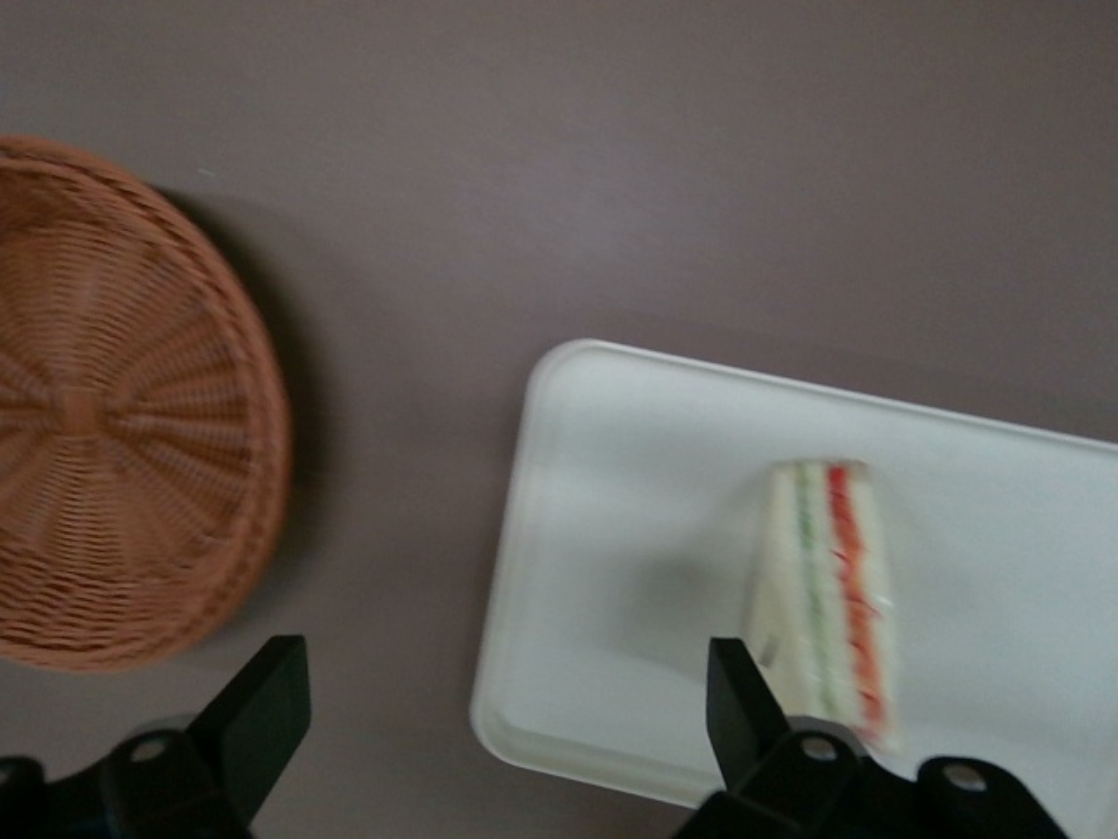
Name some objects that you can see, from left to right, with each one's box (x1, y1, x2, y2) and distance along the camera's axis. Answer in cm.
brown wicker basket: [0, 138, 290, 671], 40.2 cm
white plastic tray: [472, 341, 1118, 839], 39.5 cm

